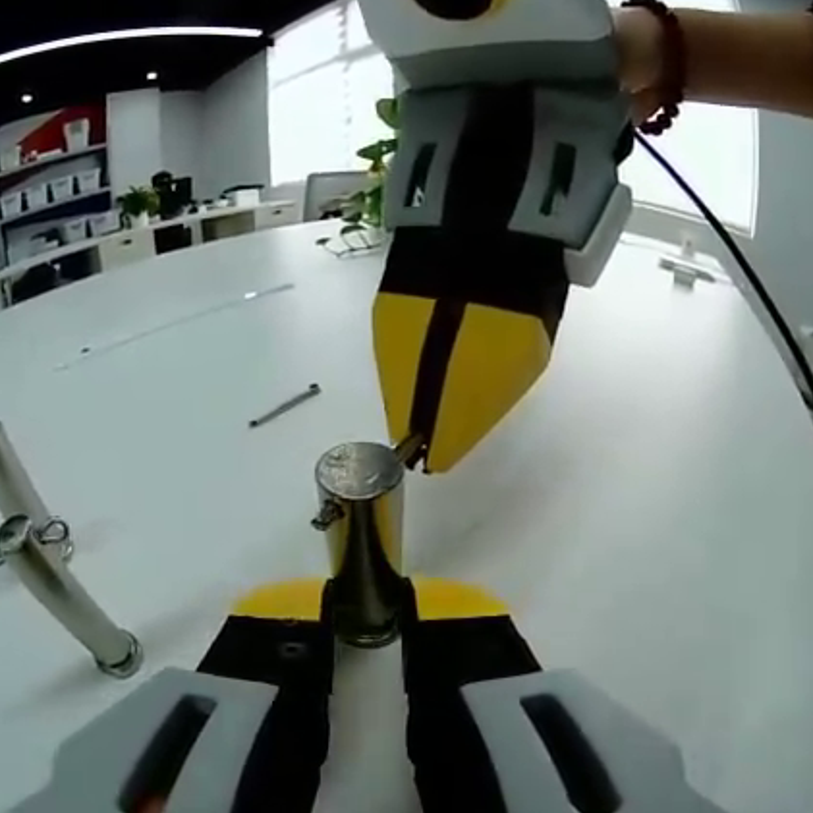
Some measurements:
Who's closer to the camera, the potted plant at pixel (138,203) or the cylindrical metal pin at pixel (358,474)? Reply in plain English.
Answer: Pretty sure it's the cylindrical metal pin.
